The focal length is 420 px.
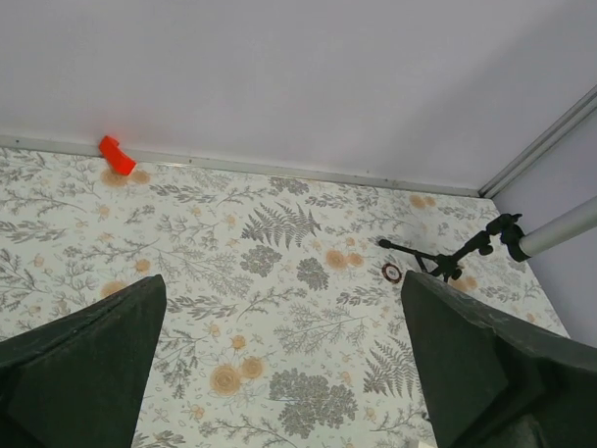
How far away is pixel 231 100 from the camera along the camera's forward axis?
67.4 centimetres

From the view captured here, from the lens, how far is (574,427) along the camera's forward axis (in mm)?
62

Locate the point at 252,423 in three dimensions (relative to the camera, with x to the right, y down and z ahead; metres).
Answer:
(-0.058, 0.250, 0.523)

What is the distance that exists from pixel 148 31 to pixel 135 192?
0.777 feet

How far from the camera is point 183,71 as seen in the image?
611 millimetres

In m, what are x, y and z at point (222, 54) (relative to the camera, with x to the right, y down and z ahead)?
(-0.110, -0.243, 0.603)

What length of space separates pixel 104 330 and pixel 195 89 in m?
0.602

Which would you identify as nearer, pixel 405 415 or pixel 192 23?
pixel 192 23

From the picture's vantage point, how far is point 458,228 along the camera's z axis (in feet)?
3.051

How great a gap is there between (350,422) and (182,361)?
0.798 feet

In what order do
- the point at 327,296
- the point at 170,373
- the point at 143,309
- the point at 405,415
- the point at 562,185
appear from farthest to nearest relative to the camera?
the point at 562,185
the point at 327,296
the point at 405,415
the point at 170,373
the point at 143,309

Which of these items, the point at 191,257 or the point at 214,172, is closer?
the point at 191,257

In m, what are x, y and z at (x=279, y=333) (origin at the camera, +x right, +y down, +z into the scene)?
(-0.028, 0.160, 0.611)

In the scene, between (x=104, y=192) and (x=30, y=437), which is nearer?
(x=30, y=437)

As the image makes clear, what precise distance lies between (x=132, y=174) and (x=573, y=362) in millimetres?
687

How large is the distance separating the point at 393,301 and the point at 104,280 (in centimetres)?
46.2

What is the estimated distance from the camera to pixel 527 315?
0.853 m

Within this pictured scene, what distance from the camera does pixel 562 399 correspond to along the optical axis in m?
0.064

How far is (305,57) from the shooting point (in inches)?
25.13

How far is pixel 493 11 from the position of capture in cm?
64.7

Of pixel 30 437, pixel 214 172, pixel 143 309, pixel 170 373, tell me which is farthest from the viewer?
pixel 214 172

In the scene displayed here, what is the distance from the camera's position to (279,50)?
620mm

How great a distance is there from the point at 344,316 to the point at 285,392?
0.164 meters
